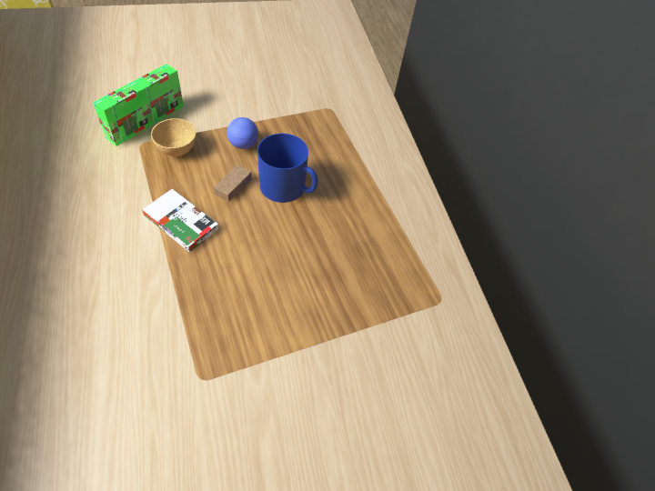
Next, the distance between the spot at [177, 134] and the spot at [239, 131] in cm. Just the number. 14.1
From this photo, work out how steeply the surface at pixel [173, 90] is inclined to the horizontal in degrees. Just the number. 90
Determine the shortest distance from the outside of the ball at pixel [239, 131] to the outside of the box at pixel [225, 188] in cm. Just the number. 4.8
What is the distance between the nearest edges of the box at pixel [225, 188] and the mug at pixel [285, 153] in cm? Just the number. 1.7
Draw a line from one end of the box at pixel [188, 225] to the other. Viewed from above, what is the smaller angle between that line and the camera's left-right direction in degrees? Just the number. 39
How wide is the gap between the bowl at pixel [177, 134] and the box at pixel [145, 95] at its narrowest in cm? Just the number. 4.8
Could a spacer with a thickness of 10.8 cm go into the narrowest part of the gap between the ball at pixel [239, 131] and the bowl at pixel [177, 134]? No
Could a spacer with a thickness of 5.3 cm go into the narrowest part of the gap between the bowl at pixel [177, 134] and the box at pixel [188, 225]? Yes
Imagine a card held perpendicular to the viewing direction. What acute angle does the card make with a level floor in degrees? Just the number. 36
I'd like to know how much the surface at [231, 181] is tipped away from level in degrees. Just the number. 0
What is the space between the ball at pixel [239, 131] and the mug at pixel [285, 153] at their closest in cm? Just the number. 6.2
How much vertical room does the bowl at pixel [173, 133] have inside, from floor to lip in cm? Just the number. 4.2
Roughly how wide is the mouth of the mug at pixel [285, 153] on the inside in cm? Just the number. 9.0
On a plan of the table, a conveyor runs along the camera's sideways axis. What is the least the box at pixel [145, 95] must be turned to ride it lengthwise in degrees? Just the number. 51
